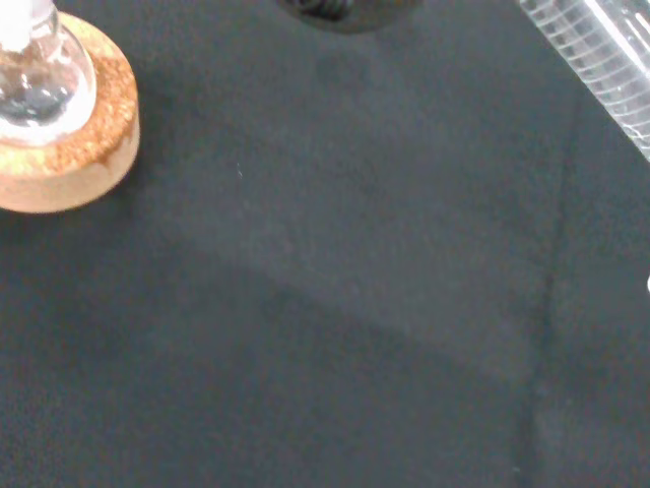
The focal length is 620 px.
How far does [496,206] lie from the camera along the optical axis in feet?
1.058

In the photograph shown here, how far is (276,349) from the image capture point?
0.264m

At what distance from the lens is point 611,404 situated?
294 mm

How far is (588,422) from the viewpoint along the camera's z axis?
28.8cm

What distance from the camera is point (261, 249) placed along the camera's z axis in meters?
0.280

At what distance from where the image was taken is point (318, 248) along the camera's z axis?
0.944 ft

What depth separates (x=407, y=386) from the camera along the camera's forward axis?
0.894ft

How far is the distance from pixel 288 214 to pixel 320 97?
0.070 meters

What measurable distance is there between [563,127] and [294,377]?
0.706 ft

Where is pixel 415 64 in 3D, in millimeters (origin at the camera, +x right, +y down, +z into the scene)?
(48, -100, 344)

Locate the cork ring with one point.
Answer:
(66, 154)

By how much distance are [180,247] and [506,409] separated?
0.162 m

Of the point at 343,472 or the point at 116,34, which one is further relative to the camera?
the point at 116,34

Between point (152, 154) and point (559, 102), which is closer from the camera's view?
point (152, 154)

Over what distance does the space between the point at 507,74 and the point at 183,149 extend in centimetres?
19.3

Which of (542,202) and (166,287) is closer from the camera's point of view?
(166,287)

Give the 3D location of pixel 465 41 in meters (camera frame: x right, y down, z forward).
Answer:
(0.079, -0.118, 0.360)

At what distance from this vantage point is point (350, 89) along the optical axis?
0.328 meters
